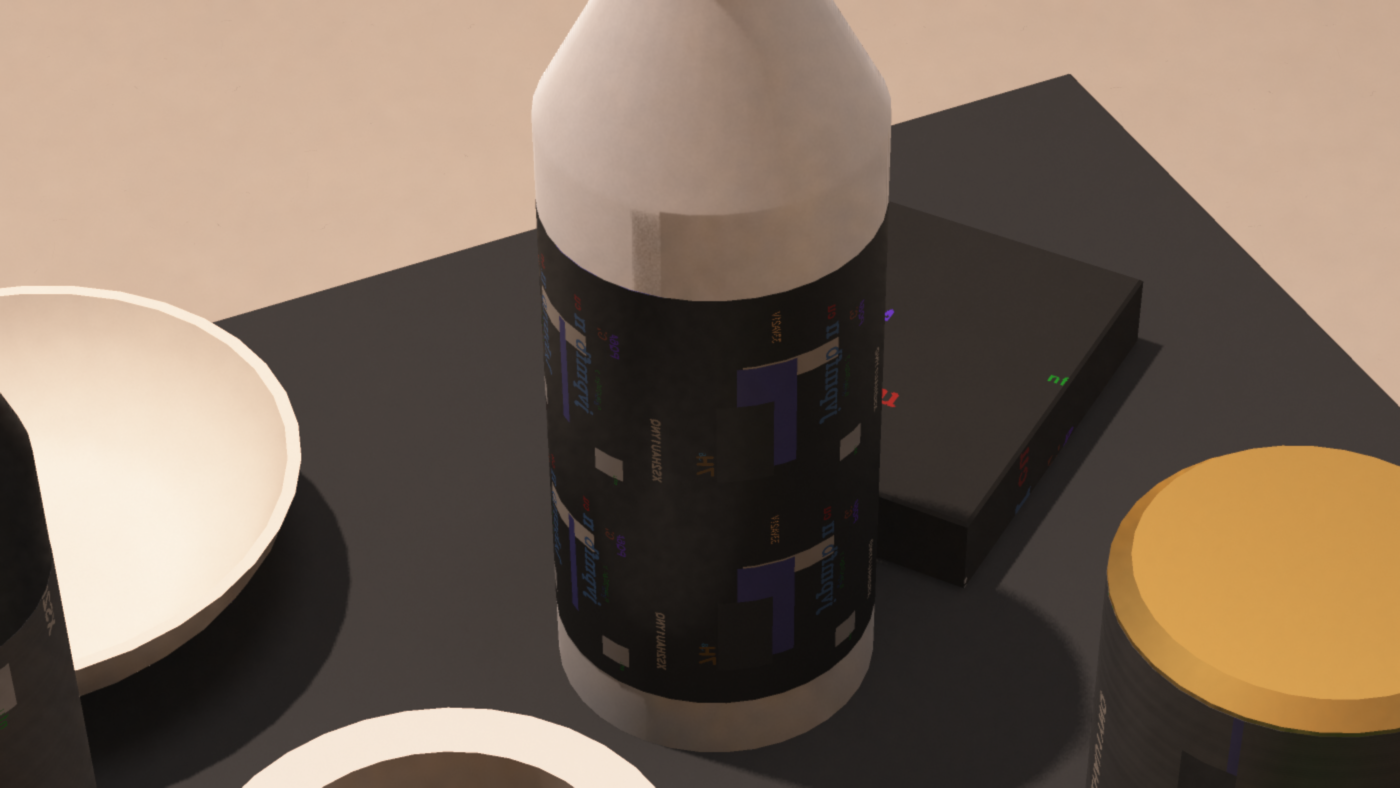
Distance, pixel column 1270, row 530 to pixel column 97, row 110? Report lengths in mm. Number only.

1534

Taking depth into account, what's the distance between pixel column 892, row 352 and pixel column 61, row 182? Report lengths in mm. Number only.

1286

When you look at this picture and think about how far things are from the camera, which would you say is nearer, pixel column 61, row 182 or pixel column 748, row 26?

pixel column 748, row 26

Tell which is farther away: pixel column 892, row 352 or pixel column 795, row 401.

pixel column 892, row 352

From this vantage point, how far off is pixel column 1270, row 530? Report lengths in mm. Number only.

590

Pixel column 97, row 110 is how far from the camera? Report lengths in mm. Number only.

2034

